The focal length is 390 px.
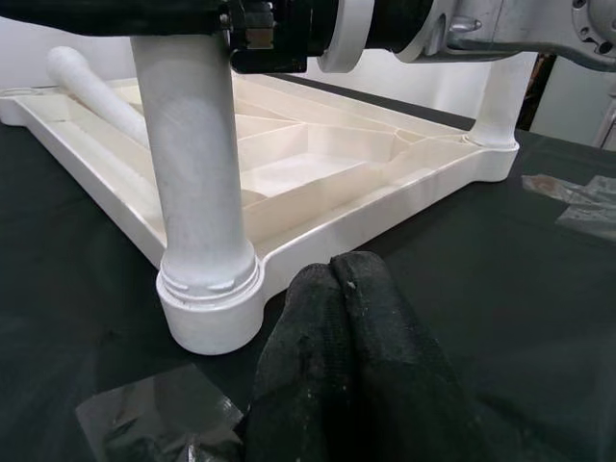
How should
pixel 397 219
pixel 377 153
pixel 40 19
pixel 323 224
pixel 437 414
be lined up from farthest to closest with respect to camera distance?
pixel 377 153 → pixel 397 219 → pixel 323 224 → pixel 40 19 → pixel 437 414

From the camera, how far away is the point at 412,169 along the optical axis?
0.935ft

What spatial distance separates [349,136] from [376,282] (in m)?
0.23

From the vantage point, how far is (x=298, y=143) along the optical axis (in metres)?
0.30

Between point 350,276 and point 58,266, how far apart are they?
0.18 metres

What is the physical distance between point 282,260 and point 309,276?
86 millimetres

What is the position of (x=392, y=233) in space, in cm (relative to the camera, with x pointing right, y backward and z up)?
(4.8, -23.1, -0.2)

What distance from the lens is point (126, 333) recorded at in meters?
0.16

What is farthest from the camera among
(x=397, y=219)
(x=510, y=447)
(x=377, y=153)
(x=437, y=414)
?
(x=377, y=153)

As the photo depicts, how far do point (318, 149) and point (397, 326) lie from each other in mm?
255

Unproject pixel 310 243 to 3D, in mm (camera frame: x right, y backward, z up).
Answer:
(0, -176, -6)

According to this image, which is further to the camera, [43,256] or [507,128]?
[507,128]

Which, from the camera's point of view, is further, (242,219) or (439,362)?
(242,219)

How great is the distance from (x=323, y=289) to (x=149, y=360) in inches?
3.91

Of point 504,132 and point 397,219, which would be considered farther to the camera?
point 504,132

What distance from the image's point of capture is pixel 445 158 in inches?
11.50

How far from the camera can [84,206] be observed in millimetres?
243

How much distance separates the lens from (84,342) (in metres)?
0.15

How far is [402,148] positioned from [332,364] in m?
0.25

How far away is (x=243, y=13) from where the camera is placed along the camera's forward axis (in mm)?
97

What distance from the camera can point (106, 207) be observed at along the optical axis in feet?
0.75

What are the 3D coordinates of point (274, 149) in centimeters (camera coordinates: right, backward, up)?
(-2.6, -29.0, 5.9)

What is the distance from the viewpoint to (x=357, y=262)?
0.274 ft
